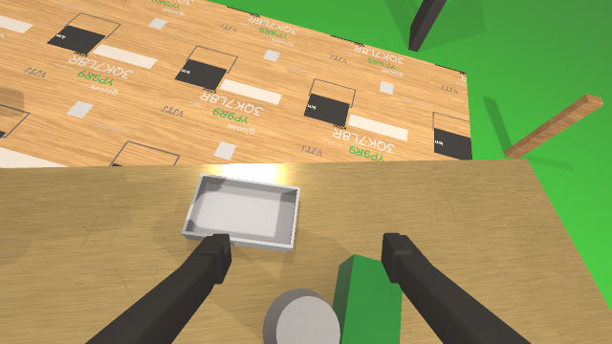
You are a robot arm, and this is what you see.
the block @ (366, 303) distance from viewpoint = 0.194m
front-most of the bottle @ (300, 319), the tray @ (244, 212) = The bottle
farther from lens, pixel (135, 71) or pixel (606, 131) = Pixel (606, 131)
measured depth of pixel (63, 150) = 0.275m
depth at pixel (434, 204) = 0.298m
